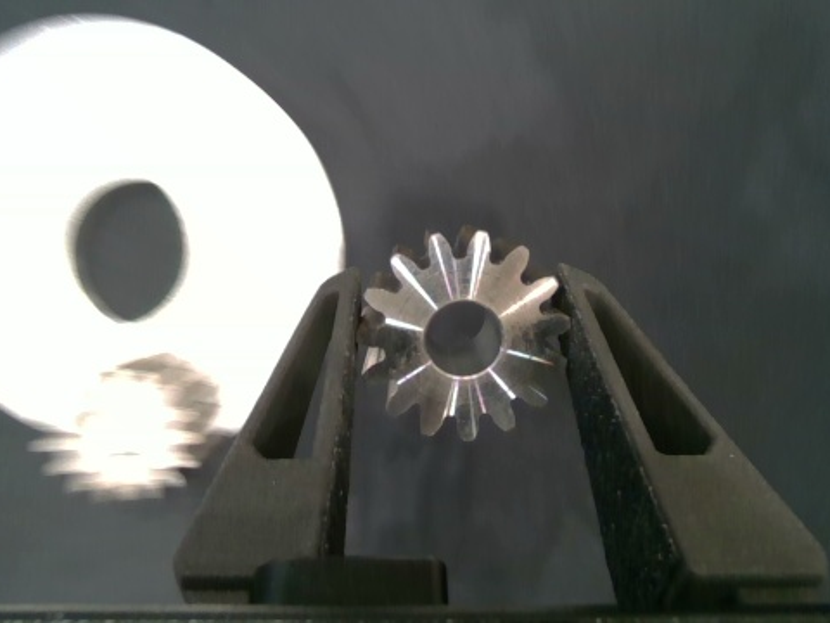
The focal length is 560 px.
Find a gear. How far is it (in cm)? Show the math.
Position in the image: (427, 340)
Opposite edges: (466, 236), (466, 440)
Span in the image = 440 − 236 = 204 px
Physical span ≈ 4.0 cm
Depth = focal length × physical span ÷ span in the image = 560 × 4.0 ÷ 204 = 11.0 cm
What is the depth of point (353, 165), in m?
0.18
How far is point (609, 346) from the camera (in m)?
0.10
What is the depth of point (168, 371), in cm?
18.1
